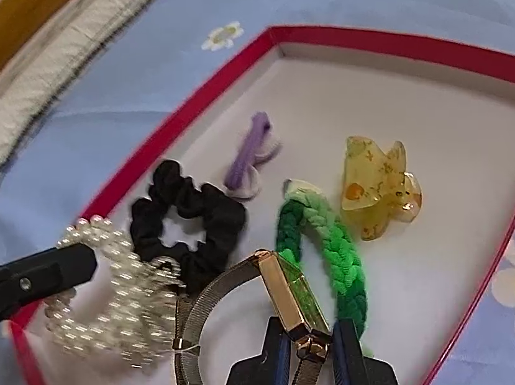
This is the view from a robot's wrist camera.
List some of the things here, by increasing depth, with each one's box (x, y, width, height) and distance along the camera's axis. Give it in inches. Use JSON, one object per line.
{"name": "yellow hair claw clip", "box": [342, 136, 80, 105], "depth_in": 6.2}
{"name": "pearl bracelet", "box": [45, 216, 138, 152], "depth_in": 6.2}
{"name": "green braided headband", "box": [276, 180, 91, 157], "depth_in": 6.8}
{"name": "black scrunchie", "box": [130, 160, 117, 136], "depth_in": 7.1}
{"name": "purple hair clip", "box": [224, 112, 57, 88], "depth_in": 7.9}

